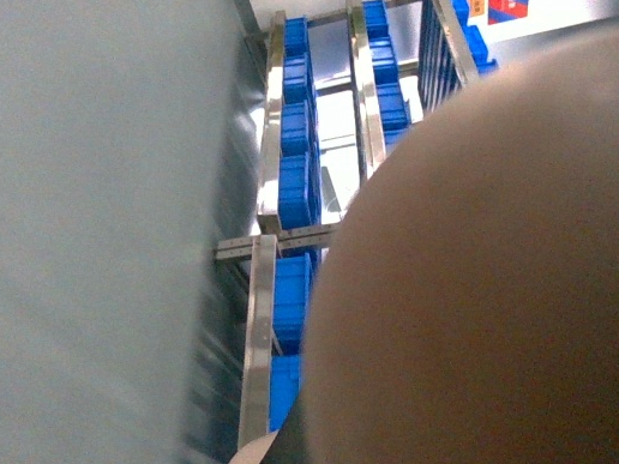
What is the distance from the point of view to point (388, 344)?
0.061 metres

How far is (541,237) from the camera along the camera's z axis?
5.2 centimetres

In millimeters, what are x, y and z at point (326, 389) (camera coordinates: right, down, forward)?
(3, 23, 69)

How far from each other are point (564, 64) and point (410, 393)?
47 mm

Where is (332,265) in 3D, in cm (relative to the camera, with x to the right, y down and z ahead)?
(0.4, 0.5, 7.5)

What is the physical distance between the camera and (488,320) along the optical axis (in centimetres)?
5.3

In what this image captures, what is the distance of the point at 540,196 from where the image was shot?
54mm

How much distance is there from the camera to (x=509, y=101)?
0.062m

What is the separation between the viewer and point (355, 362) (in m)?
0.064

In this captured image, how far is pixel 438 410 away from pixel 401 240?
0.022 m

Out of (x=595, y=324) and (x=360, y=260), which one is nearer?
(x=595, y=324)

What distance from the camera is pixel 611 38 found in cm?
6.5

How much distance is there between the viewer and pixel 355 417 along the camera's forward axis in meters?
0.064

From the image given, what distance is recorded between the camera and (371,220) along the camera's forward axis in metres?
0.071

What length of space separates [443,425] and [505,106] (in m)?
0.041

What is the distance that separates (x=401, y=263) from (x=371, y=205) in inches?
0.53

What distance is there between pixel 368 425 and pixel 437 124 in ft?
0.144

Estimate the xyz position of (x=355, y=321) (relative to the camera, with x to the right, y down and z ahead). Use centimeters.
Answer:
(0.6, 1.2, 6.6)
